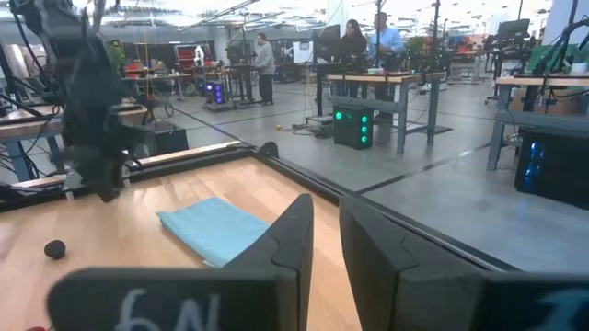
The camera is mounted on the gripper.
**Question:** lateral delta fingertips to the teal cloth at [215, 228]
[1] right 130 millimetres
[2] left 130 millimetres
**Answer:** [2] left 130 millimetres

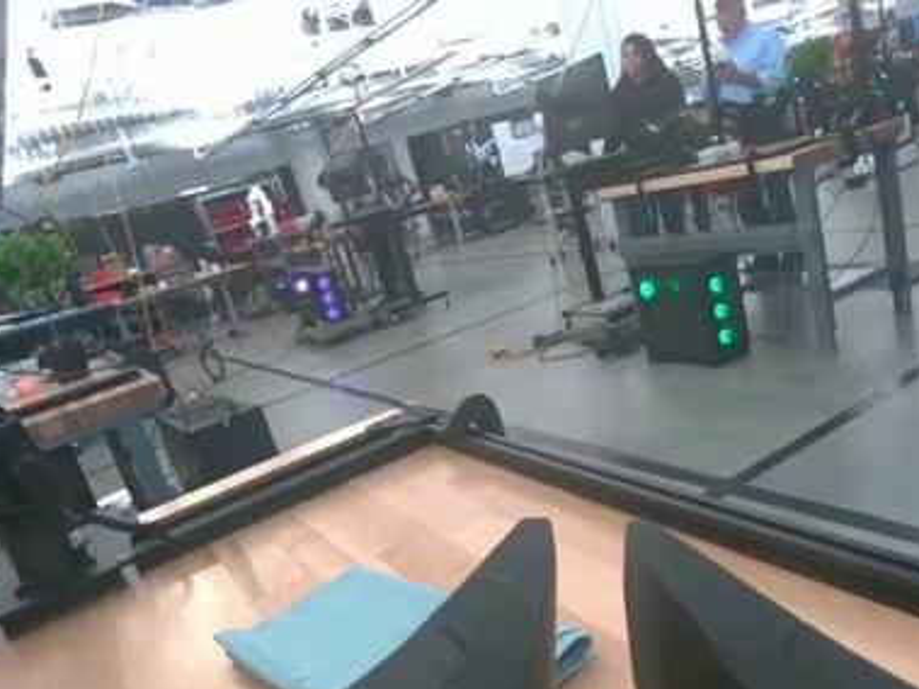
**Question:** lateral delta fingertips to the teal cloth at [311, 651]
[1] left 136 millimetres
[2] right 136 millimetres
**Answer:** [1] left 136 millimetres

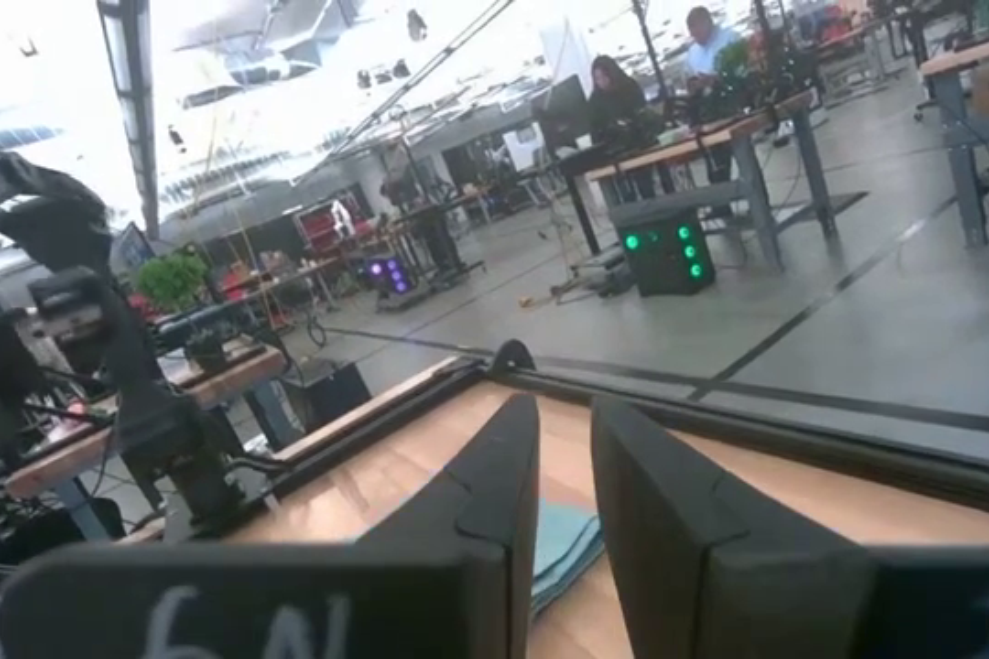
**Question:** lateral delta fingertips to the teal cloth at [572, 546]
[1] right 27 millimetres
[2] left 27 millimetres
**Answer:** [1] right 27 millimetres

